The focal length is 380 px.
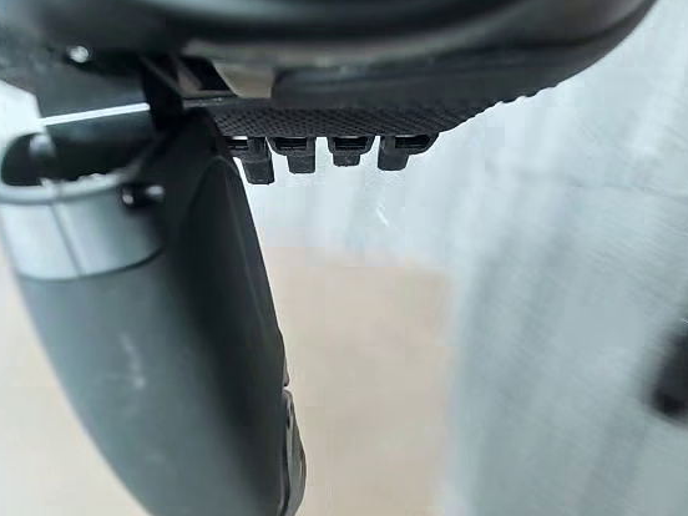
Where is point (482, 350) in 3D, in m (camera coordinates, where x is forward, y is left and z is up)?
(0.641, -0.232, -0.155)

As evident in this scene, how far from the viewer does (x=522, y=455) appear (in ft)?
1.957

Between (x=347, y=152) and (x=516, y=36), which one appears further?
(x=347, y=152)

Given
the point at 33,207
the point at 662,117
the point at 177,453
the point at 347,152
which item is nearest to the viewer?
the point at 33,207

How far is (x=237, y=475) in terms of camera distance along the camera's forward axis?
0.071 metres

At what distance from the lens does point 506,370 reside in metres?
0.617

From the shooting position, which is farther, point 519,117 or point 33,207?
point 519,117

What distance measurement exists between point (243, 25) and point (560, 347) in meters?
0.646

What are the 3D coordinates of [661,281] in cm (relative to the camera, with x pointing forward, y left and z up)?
(50.8, -41.7, -3.0)

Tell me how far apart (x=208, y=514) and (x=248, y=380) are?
0.104 ft

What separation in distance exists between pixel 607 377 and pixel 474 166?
0.377 metres

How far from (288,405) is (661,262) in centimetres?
60.1

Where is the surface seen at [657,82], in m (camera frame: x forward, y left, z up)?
(0.520, -0.428, 0.240)

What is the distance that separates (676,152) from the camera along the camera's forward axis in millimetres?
505

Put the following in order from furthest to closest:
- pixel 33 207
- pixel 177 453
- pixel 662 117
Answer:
pixel 662 117 → pixel 177 453 → pixel 33 207

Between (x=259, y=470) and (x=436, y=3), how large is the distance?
8.3cm

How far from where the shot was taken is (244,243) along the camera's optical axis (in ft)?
0.219

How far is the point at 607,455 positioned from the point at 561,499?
0.097m

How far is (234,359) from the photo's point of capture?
6.2 centimetres

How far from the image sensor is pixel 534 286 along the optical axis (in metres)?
0.601

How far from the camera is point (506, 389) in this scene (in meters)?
0.616

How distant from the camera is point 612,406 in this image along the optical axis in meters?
0.532

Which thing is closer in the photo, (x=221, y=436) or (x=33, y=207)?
(x=33, y=207)
